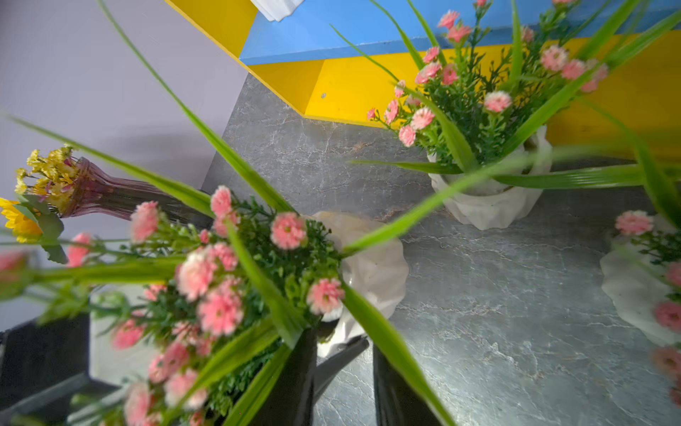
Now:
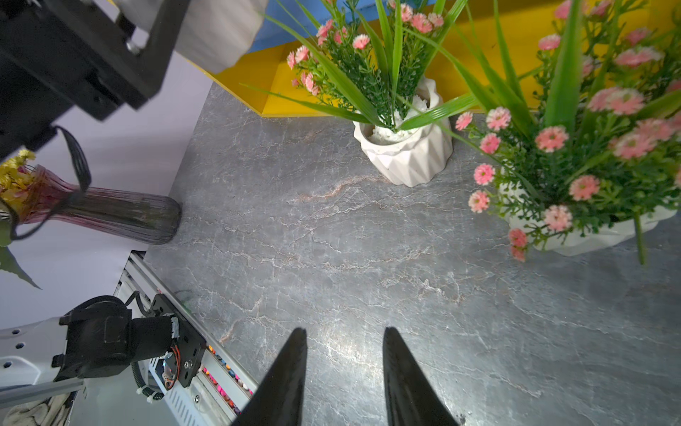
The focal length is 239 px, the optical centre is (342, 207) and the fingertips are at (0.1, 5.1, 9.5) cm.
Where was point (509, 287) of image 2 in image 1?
[607, 377]
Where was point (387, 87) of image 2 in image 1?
[504, 146]
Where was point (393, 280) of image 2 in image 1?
[453, 334]
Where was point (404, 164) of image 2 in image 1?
[489, 217]
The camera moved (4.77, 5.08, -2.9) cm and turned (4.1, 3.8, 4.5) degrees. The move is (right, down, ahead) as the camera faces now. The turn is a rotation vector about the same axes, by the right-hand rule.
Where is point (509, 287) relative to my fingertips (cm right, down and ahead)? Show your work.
Match in image 1: (607, 377)
Lens distortion: small
Corrected for the turn = (607, 377) rotated by (-4.1, -3.8, -4.5) degrees = (598, 370)
Disparity in x = 598 − 509 = 89 px
Pixels from centre = 598 − 342 = 256 px
Depth = (focal length × move right − pixels from centre × move ahead) / disparity = (239 × 4.77 − 256 × (-2.9)) / 89 = (1140.03 − (-742.4)) / 89 = 1882.43 / 89 = 21.2 cm
Right of the camera ≈ 14.9 cm
Down from the camera ≈ 6.6 cm
Offset = (right, down, depth) − fingertips = (14.9, 6.6, 21.2) − (0.1, 5.1, 9.5) = (14.8, 1.5, 11.7) cm
Between the fingers? no
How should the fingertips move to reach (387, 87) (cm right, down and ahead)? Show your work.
Match in image 1: (504, 146)
Lens distortion: small
Corrected for the turn = (504, 146) rotated by (-4.1, -3.8, -4.5) degrees = (475, 155)
Disparity in x = 475 − 387 = 88 px
Pixels from centre = 475 − 342 = 133 px
Depth = (focal length × move right − pixels from centre × move ahead) / disparity = (239 × 4.77 − 133 × (-2.9)) / 88 = (1140.03 − (-385.7)) / 88 = 1525.73 / 88 = 17.3 cm
Right of the camera ≈ 3.3 cm
Down from the camera ≈ -8.1 cm
Offset = (right, down, depth) − fingertips = (3.3, -8.1, 17.3) − (0.1, 5.1, 9.5) = (3.2, -13.2, 7.8) cm
Between the fingers? no
